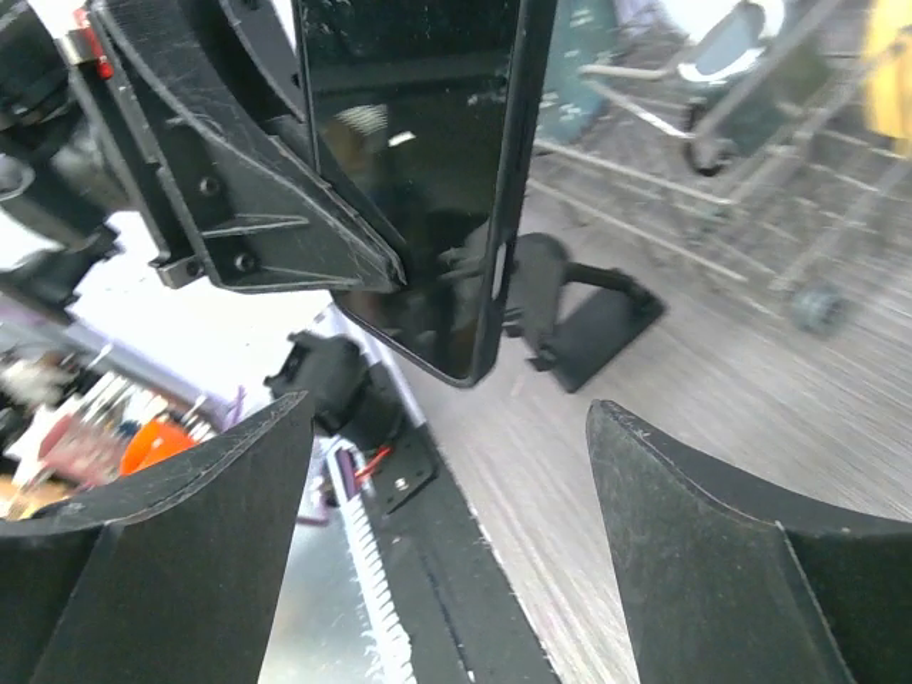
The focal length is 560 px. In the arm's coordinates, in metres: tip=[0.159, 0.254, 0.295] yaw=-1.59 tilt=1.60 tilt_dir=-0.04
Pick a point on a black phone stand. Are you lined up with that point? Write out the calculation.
Black phone stand: pixel (572, 348)
Where the gripper would land, going straight down: (738, 642)
Gap right in the image ≈ -0.066 m
Gap up in the image ≈ 0.252 m
Image right, in the arm's axes = (cos(yaw), sin(yaw)) = (cos(-1.59), sin(-1.59)) = (-0.019, -1.000)
Image up, in the arm's axes = (-sin(yaw), cos(yaw)) = (1.000, -0.019)
Move = gap right × image right + gap up × image up = -0.066 × (-0.019, -1.000) + 0.252 × (1.000, -0.019) = (0.253, 0.061) m
Goal = tip + move = (0.159, 0.254) + (0.253, 0.061) = (0.412, 0.315) m
Length of the move = √(0.253² + 0.061²) = 0.260 m
Lined up (within 0.02 m)? 0.260 ≥ 0.02, so no
